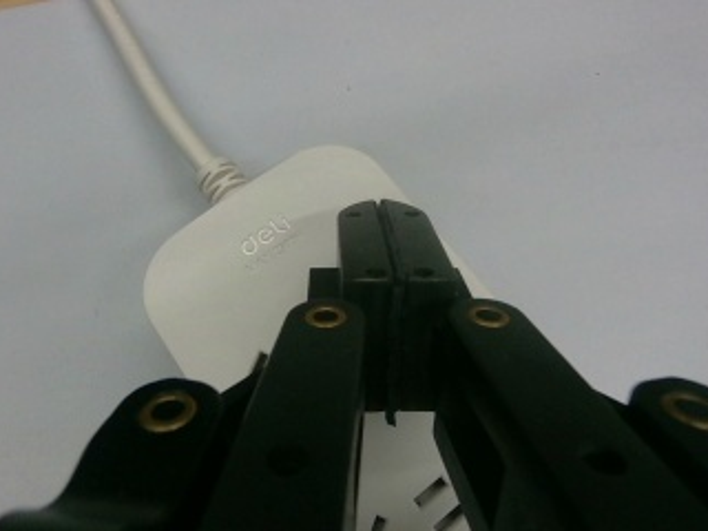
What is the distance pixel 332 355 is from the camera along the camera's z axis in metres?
0.07

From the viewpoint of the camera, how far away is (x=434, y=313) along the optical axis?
0.08 m

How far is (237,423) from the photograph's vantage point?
6.5cm

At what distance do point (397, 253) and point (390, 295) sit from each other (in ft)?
0.04

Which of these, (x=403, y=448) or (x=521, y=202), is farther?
(x=521, y=202)

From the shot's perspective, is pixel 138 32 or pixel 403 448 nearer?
pixel 403 448

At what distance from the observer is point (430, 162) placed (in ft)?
0.53

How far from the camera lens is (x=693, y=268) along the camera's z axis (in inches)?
5.93

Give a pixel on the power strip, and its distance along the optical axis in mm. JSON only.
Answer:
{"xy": [231, 275], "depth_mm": 116}

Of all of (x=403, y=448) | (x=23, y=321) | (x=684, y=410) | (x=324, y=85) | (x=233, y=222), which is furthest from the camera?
(x=324, y=85)

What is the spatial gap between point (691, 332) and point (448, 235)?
0.08m

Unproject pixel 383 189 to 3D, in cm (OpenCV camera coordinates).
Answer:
(0.8, -2.0, 12.7)

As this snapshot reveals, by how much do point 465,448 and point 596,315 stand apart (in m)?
0.09

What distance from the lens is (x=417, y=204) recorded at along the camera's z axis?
0.15 meters

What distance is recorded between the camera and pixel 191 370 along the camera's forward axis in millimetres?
109

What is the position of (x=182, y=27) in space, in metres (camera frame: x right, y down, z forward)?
(-0.064, -0.089, 0.177)

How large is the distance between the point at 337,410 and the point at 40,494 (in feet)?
0.38

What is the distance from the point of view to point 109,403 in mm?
134
